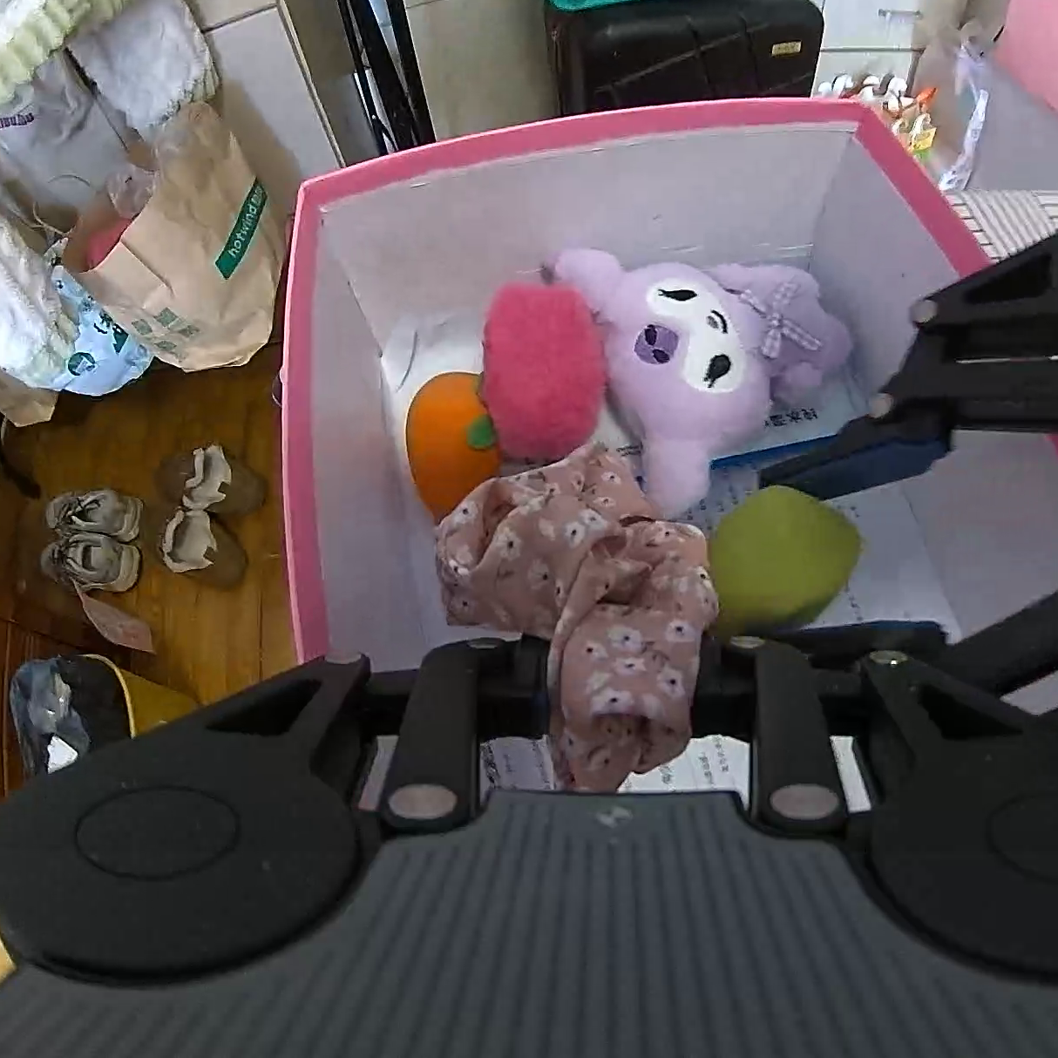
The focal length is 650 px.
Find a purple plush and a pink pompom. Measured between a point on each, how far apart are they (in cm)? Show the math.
Purple plush: pixel (802, 343), depth ≈ 23.3 cm
Pink pompom: pixel (545, 359), depth ≈ 20.5 cm
Gap in the image plane ≈ 9.3 cm
Depth gap = 23.3 − 20.5 = 2.8 cm
Distance = √(gap in the image plane² + depth gap²) = √(9.3² + 2.8²) = 9.7 cm
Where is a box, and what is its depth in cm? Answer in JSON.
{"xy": [404, 249], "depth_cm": 21.8}
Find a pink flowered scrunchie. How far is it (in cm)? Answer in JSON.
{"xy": [564, 556], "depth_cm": 12.1}
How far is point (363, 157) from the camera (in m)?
1.130
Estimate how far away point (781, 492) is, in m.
0.169
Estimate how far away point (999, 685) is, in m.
0.096
